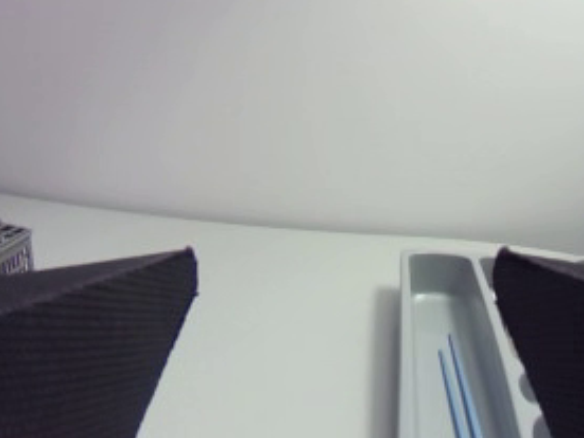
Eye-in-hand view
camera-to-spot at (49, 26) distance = 78.9 centimeters
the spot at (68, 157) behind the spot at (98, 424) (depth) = 78.3 centimeters
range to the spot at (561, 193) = 76.6 centimeters
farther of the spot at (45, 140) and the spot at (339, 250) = the spot at (45, 140)
